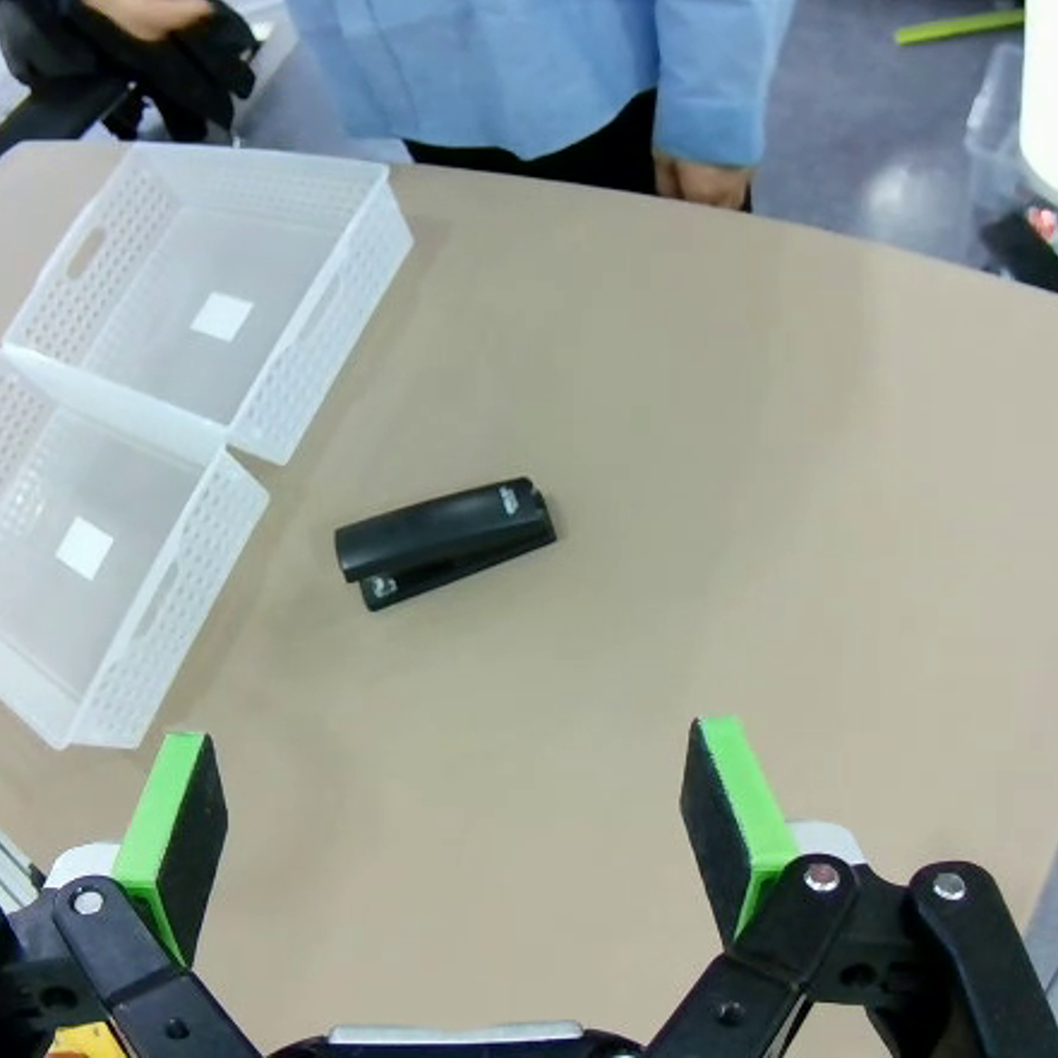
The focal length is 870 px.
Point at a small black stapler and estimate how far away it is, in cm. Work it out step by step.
Pixel: (404, 552)
Opposite edges: (343, 574), (545, 506)
Apparent size = √((545 − 343)² + (574 − 506)²) = 213 px
Actual size ≈ 11.5 cm
Distance from the camera = focal length × actual size / apparent size = 870 × 11.5 / 213 = 47.0 cm
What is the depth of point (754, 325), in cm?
49.2
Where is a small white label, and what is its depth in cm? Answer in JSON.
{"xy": [224, 313], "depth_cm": 65.9}
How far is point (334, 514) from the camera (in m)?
0.549
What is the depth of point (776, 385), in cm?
47.2
